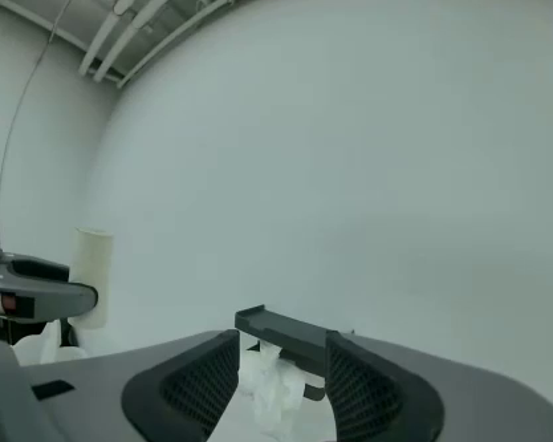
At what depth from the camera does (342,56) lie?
1.262 ft

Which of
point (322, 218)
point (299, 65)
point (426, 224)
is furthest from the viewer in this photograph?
point (299, 65)

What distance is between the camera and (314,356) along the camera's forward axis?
21.6 centimetres

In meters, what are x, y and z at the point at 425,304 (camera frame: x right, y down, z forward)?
(0.216, 0.120, 0.237)

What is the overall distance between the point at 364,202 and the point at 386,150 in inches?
3.88

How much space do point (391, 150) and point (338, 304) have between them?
0.27 metres

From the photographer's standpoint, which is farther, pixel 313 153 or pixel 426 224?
pixel 313 153

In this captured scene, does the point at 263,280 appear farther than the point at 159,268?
No

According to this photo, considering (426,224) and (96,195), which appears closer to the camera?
(426,224)

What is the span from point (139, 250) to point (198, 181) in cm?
34.7

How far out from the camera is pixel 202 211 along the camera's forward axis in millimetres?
483

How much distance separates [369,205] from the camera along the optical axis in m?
0.30

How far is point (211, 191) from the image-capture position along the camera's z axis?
1.575 ft

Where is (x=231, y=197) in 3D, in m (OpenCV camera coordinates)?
(-0.101, -0.054, 0.443)

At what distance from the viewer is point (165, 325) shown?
0.49m

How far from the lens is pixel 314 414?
27.1 centimetres

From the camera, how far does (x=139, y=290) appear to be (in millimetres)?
576

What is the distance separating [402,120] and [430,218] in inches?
7.00

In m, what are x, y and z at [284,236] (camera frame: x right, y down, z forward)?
(0.014, 0.029, 0.364)

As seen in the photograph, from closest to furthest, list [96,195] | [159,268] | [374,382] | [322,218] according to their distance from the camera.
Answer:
[374,382], [322,218], [159,268], [96,195]

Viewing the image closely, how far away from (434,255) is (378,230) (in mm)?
92

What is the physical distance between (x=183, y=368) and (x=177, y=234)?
515mm

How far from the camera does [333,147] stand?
0.35 m
